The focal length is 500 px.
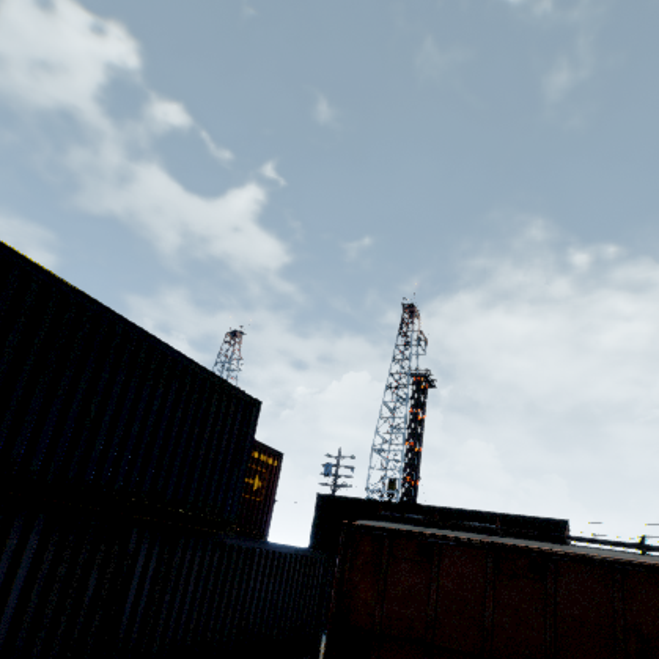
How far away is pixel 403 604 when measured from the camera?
7.74 meters

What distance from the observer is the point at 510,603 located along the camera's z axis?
7.17 metres

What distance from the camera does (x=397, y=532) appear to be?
8.26 m

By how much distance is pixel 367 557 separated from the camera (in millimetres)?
8320

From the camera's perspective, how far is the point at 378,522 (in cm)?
923

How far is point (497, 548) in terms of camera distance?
7.52 meters
